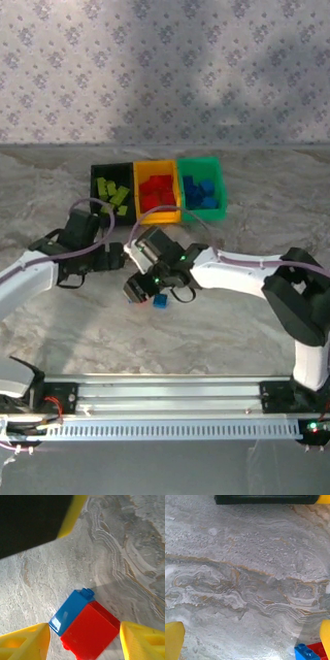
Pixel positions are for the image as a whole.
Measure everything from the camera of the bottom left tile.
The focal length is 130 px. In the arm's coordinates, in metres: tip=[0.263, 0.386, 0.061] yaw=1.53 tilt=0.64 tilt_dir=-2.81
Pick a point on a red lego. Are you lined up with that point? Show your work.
Red lego: pixel (90, 634)
Where the gripper would land, going straight down: (88, 625)
Offset right in the picture ≈ 0.001 m
Offset up in the picture ≈ -0.006 m
Picture right, in the arm's axes = (cos(yaw), sin(yaw)) = (cos(1.53), sin(1.53)) = (0.041, 0.999)
Picture up, in the arm's axes = (-sin(yaw), cos(yaw)) = (-0.999, 0.041)
Move = offset right * picture right + offset up * picture up = 0.001 * (0.041, 0.999) + (-0.006) * (-0.999, 0.041) = (0.006, 0.001) m
New position = tip + move = (0.263, 0.386) + (0.006, 0.001) = (0.269, 0.387) m
Distance to move = sqrt(0.006^2 + 0.001^2) = 0.006 m
Lined up (within 0.02 m)? 0.006 < 0.02, so yes
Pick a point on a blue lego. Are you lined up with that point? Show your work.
Blue lego: pixel (71, 612)
Where the gripper would land, going straight down: (88, 625)
Offset right in the picture ≈ -0.014 m
Offset up in the picture ≈ 0.010 m
Picture right, in the arm's axes = (cos(yaw), sin(yaw)) = (cos(1.53), sin(1.53)) = (0.041, 0.999)
Picture up, in the arm's axes = (-sin(yaw), cos(yaw)) = (-0.999, 0.041)
Move = offset right * picture right + offset up * picture up = -0.014 * (0.041, 0.999) + 0.010 * (-0.999, 0.041) = (-0.011, -0.014) m
New position = tip + move = (0.263, 0.386) + (-0.011, -0.014) = (0.252, 0.372) m
Distance to move = sqrt((-0.011)^2 + (-0.014)^2) = 0.018 m
Lined up (within 0.02 m)? 0.018 < 0.02, so yes
